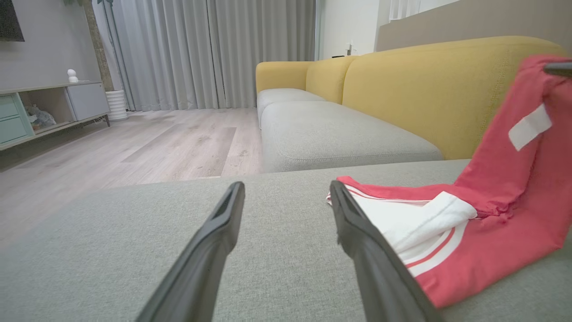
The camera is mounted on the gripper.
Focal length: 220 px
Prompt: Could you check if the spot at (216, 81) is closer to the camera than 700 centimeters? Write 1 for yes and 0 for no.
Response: 1

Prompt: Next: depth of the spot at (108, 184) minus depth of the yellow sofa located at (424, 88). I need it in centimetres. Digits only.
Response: 33.4

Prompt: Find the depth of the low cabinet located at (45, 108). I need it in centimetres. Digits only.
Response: 178.0

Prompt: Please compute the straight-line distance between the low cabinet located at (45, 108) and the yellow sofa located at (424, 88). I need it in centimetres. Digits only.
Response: 280.1

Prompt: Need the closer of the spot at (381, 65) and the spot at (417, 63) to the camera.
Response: spot at (417, 63)

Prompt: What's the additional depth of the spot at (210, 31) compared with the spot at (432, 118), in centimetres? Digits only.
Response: 216.7

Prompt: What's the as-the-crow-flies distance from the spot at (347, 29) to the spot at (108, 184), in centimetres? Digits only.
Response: 229.8

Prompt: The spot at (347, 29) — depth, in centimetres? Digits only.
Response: 206.8

